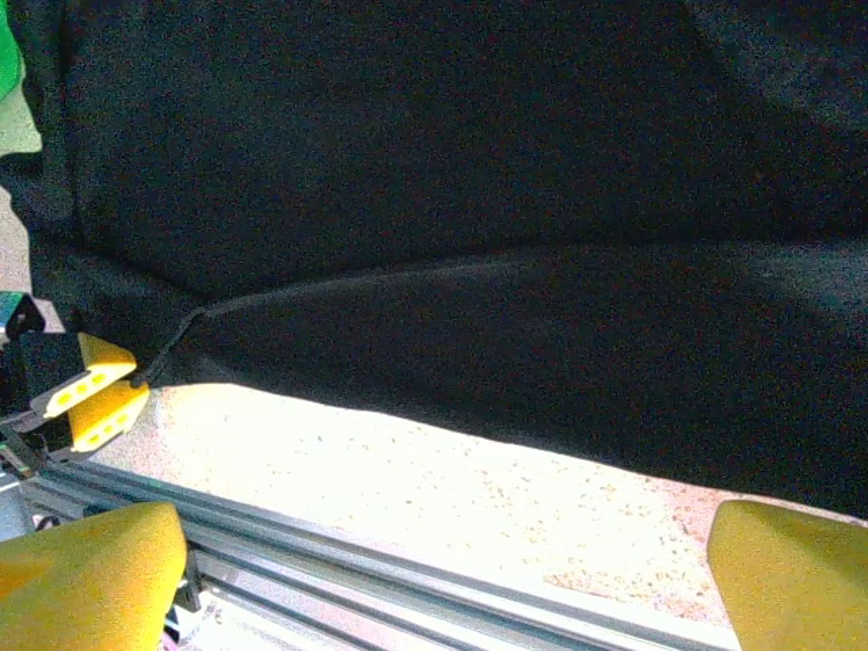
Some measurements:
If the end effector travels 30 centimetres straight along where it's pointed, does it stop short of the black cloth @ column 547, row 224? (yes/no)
no

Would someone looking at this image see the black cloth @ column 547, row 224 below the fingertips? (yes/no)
No.

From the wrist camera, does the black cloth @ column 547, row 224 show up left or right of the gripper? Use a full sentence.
Compared with the jaws, the black cloth @ column 547, row 224 is off to the right.

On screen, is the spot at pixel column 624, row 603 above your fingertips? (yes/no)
No.

